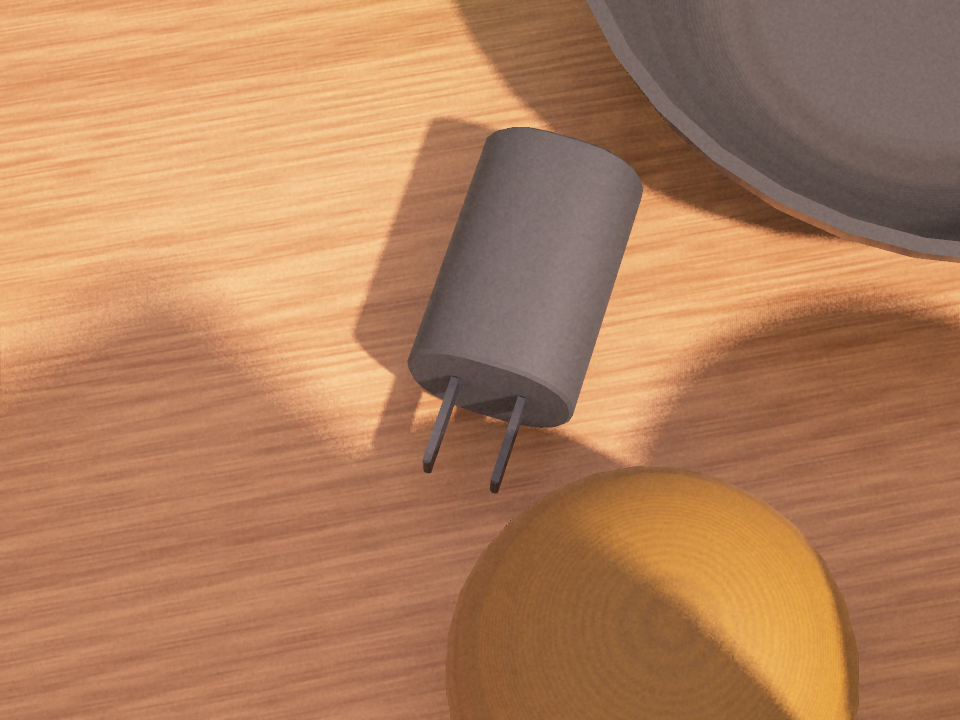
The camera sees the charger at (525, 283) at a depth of 13.0 inches.
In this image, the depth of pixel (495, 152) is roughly 13.6 inches.
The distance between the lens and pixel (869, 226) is 12.5 inches.
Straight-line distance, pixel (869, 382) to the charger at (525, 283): 2.9 inches.
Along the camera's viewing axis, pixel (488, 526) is 13.5 inches out.
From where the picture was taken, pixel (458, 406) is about 13.8 inches away.
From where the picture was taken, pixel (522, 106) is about 14.8 inches away.
